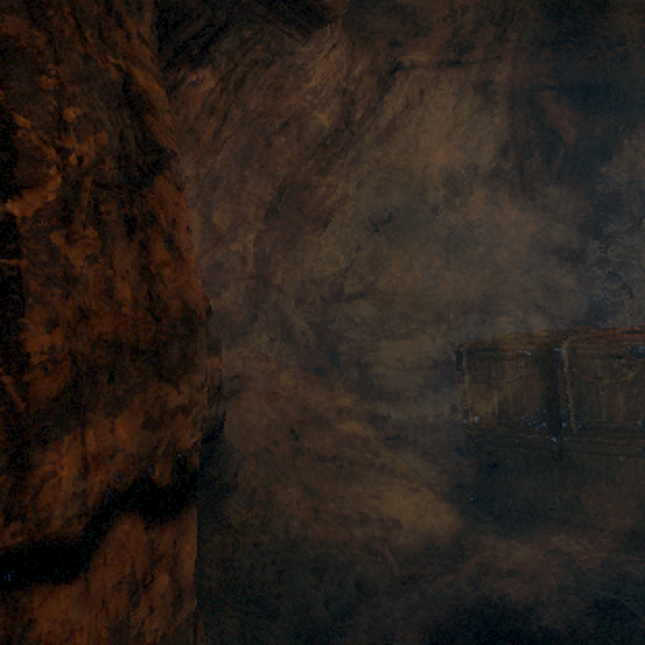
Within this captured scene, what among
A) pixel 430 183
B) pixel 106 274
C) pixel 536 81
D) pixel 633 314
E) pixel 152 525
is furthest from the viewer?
pixel 633 314

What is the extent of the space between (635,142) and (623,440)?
6189 mm

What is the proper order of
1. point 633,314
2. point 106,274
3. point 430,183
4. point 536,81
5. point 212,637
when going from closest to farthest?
point 106,274 → point 212,637 → point 536,81 → point 430,183 → point 633,314

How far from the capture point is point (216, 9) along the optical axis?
408 cm

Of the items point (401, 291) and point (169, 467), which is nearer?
point (169, 467)

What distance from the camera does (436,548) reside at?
6.19m

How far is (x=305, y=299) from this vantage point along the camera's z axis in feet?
30.5

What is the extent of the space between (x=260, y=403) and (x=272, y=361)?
0.61 metres

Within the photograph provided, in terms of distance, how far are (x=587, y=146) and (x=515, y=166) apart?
1.38 meters

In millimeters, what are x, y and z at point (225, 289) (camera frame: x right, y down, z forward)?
(-1086, -402, 7403)

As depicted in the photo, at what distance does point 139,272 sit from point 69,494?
69 cm

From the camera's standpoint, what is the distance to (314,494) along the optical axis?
588cm

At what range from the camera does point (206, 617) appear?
4.45 meters

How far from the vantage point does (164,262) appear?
7.37 feet

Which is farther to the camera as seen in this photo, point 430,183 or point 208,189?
point 430,183

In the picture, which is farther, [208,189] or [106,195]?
[208,189]

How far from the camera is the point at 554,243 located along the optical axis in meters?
11.4

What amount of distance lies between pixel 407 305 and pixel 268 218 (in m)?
2.99

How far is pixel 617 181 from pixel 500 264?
98.3 inches

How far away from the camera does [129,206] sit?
2103 mm

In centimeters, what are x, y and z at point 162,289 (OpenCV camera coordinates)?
(-53, -12, 221)

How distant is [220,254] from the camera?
7175 mm

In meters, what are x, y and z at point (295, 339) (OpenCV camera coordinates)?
(-0.36, 0.17, 8.83)
